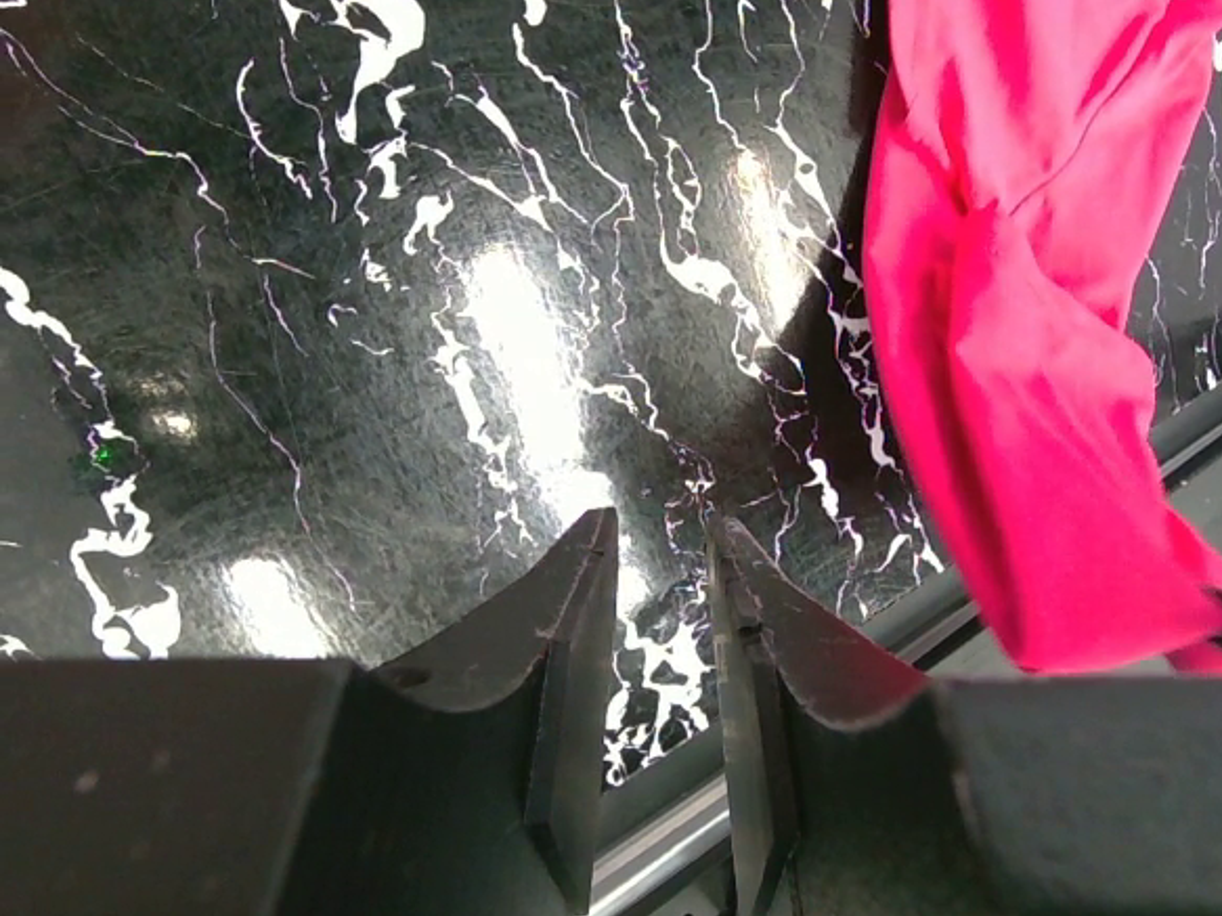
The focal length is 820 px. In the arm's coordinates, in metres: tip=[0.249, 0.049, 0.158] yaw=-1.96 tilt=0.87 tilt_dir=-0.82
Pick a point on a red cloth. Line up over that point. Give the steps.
Red cloth: at (1051, 47)
Where the gripper would land: (473, 447)
Error right in the image ≈ 0.243 m
Error up in the image ≈ 0.167 m
Image right, in the arm's axes = (cos(yaw), sin(yaw)) = (cos(-1.96), sin(-1.96)) = (-0.379, -0.925)
Image up, in the arm's axes = (-sin(yaw), cos(yaw)) = (0.925, -0.379)
Move = error right · image right + error up · image up = 0.243 · (-0.379, -0.925) + 0.167 · (0.925, -0.379) = (0.062, -0.288) m
Goal = tip + move = (0.249, 0.049) + (0.062, -0.288) = (0.311, -0.239) m
Distance to move = √(0.062² + (-0.288)²) = 0.295 m
Lined up already (within 0.02 m)? 0.295 ≥ 0.02, so no
